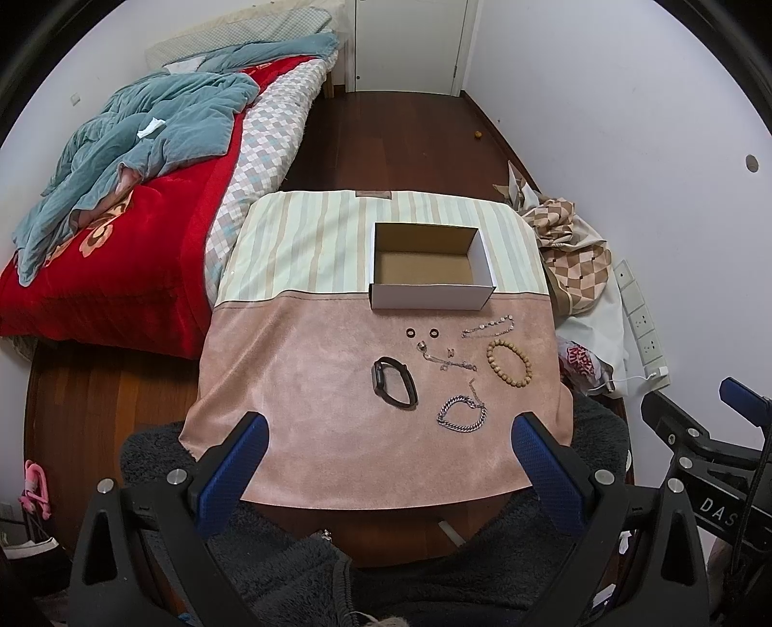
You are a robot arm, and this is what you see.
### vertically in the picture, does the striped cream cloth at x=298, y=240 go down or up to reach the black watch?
down

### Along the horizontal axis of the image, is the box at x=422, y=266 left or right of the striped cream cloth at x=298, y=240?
right

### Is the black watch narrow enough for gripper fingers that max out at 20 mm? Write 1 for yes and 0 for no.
0

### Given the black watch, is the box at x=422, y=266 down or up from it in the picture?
up

